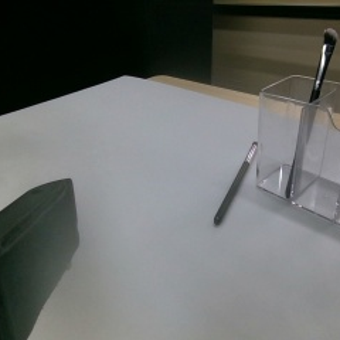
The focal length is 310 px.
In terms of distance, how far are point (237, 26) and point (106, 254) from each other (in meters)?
1.61

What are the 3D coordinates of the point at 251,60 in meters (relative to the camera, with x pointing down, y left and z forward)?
(-0.590, -0.438, 1.617)

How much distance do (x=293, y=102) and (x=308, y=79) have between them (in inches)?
2.41

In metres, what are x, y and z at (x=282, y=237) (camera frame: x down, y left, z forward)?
(0.056, -0.094, 0.249)

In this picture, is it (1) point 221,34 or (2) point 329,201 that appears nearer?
(2) point 329,201

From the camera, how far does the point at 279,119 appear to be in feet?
0.83

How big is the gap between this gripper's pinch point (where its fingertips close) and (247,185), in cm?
21.4

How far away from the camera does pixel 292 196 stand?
0.28 meters

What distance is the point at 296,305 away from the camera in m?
0.20

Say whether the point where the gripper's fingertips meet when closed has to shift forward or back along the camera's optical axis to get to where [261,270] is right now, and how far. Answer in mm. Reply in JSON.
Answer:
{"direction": "forward", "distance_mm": 114}

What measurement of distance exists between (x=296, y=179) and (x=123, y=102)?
368 mm

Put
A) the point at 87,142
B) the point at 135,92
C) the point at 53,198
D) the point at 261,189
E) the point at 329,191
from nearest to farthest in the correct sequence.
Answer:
1. the point at 53,198
2. the point at 329,191
3. the point at 261,189
4. the point at 87,142
5. the point at 135,92

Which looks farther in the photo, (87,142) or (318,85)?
(87,142)

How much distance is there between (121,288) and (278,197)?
166mm

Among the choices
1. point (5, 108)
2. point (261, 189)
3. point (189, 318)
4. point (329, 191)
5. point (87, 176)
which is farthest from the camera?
point (5, 108)

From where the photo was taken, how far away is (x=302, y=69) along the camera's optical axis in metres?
1.44

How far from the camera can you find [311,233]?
0.818ft

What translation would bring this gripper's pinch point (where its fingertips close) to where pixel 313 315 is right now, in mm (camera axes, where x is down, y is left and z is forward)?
(87, -75, 80)

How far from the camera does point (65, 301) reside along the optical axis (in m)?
0.23

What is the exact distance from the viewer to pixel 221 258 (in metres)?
0.24

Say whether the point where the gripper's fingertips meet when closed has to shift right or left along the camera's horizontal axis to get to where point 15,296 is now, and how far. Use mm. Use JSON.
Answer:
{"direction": "left", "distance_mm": 48}

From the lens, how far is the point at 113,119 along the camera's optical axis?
492mm

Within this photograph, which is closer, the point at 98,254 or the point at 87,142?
the point at 98,254

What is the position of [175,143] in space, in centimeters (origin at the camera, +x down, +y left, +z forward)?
(-3.5, -0.7, 40.6)

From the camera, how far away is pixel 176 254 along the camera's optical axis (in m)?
0.25

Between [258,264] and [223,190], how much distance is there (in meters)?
0.10
